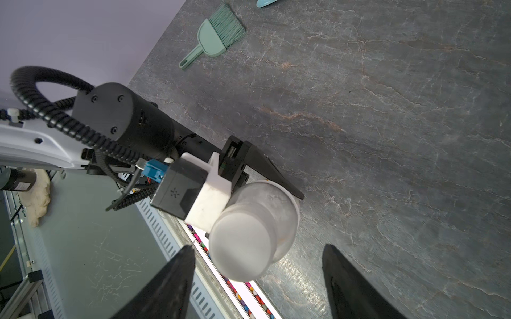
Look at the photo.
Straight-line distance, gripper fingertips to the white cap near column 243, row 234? The white cap near column 243, row 234 is 0.6 inches away.
